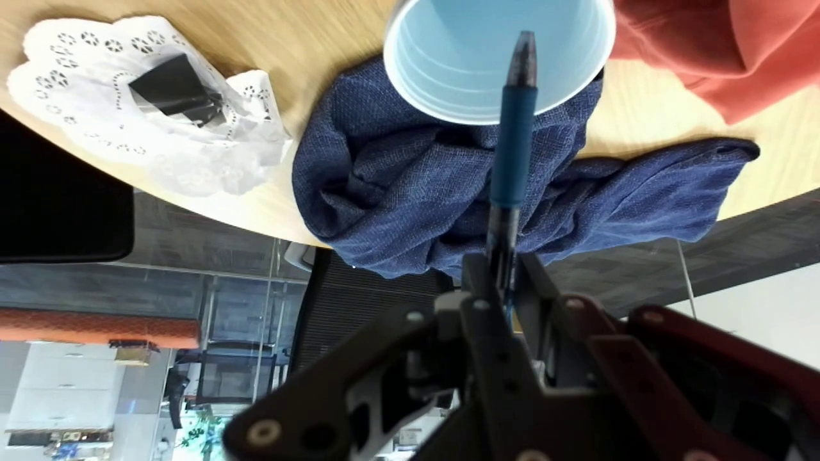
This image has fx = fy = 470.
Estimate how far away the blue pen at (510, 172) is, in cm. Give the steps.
True span ≈ 1.1 cm
Edge pixels: (492, 170), (527, 175)
Apparent span = √((527 − 492)² + (175 − 170)²) = 35 px
Distance from the camera = focal length × true span ÷ apparent span = 470 × 1.1 ÷ 35 = 14.8 cm
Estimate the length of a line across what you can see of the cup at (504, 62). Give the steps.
True span ≈ 9.3 cm
Edge pixels: (385, 62), (603, 62)
Apparent span = 603 − 385 = 218 px
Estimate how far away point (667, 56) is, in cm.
25.8
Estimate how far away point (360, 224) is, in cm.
47.4
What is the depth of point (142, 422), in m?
4.163
